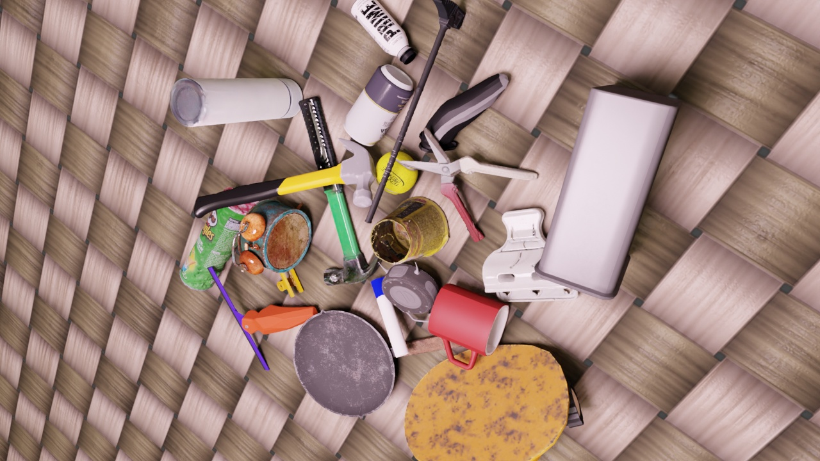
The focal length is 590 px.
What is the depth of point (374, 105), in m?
0.86
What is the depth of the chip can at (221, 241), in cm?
110.9
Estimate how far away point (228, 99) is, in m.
0.86
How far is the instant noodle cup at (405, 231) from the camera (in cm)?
90.2
